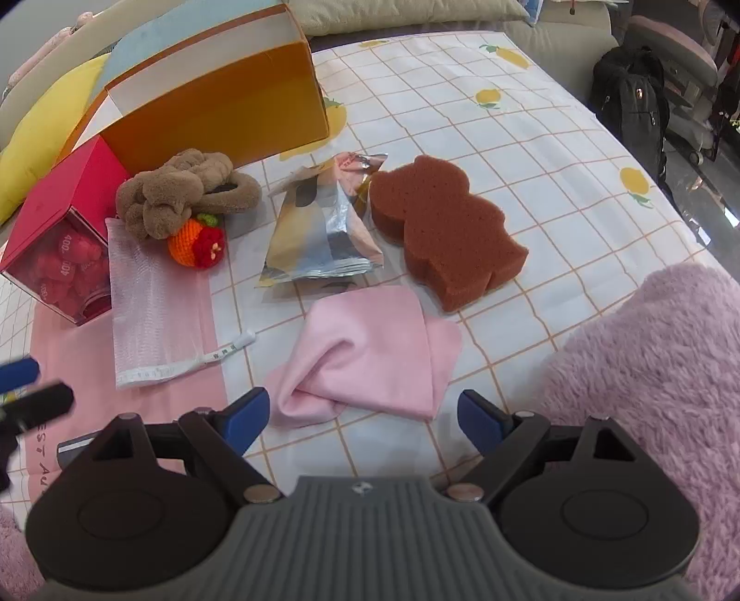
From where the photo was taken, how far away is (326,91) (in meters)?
0.368

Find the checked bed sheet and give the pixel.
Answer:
(532, 139)

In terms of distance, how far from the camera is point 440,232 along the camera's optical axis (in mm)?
214

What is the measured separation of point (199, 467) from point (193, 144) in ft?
1.027

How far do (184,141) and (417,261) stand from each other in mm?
250

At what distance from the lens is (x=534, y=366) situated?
0.198m

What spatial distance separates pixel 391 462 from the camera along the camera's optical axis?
18.6 cm

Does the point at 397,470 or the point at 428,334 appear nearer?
the point at 397,470

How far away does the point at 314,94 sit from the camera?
27.3 cm

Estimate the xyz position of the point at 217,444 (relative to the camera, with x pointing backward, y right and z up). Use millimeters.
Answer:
(-74, -35, -32)

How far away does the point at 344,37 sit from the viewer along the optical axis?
0.442m

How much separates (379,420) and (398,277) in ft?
0.326

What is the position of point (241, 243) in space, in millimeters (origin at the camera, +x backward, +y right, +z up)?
(-276, -103, 57)

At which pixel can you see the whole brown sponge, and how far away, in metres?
(443, 231), 0.214 metres

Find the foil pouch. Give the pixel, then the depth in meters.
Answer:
(324,223), 0.215 meters

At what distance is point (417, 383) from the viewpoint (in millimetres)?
189

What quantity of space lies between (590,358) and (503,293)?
0.097 m

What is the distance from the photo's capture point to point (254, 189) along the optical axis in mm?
260

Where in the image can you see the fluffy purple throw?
[648,370]

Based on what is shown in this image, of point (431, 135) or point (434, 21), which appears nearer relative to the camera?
point (431, 135)
